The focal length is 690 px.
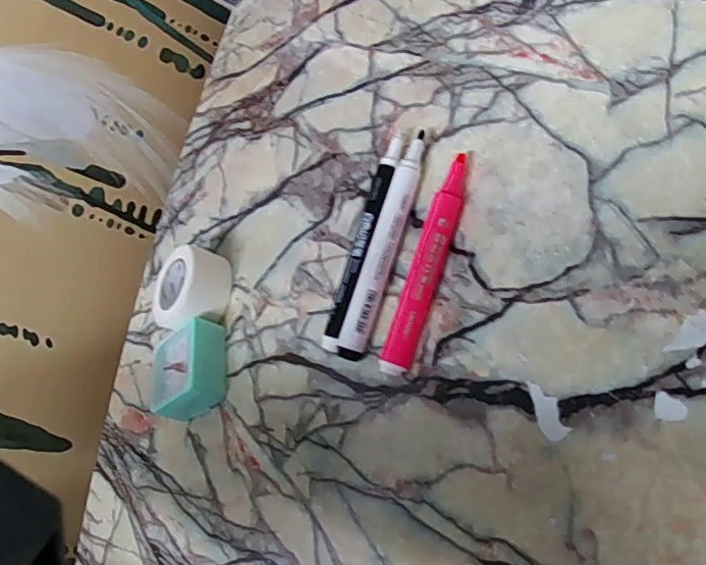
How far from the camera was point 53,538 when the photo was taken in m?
0.084

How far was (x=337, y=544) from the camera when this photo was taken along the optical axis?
0.348m

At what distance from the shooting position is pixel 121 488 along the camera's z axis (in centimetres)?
56.8

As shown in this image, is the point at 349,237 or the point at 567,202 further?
the point at 349,237

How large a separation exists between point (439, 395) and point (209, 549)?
0.217 metres

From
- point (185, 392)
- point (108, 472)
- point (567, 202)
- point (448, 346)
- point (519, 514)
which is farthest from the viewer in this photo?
point (108, 472)

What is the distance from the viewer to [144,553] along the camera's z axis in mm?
504

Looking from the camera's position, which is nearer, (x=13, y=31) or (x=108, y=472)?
(x=108, y=472)

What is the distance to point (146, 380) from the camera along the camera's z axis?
59.1cm

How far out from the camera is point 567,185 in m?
0.309

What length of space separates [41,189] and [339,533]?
1.698 ft

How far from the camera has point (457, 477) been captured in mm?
304

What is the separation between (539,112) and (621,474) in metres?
0.186

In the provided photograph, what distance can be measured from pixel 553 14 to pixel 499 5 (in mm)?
47

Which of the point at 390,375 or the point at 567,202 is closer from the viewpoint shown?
the point at 567,202

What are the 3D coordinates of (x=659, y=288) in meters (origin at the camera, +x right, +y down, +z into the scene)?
(0.124, 0.001, 0.257)

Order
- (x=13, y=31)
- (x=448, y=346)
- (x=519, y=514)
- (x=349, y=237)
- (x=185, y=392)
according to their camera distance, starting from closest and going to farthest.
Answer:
(x=519, y=514)
(x=448, y=346)
(x=349, y=237)
(x=185, y=392)
(x=13, y=31)

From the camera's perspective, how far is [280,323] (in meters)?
0.452

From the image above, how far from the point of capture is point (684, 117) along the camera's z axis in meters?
0.268

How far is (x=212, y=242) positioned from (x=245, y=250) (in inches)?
2.31

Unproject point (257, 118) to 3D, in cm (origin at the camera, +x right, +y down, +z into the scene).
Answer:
(-8.2, -14.2, 57.9)

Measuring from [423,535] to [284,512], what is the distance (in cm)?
11.1

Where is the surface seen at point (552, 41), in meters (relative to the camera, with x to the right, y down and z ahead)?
(0.108, -0.132, 0.345)
